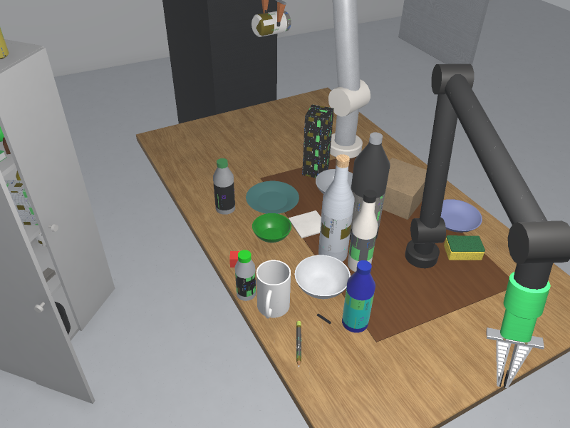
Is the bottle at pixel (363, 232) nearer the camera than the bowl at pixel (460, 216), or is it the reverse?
the bottle

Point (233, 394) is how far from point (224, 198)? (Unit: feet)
3.0 feet

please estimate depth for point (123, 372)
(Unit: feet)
6.7 feet

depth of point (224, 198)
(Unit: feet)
4.8 feet

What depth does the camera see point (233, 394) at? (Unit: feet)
6.5 feet

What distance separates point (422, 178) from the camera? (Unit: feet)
4.9 feet

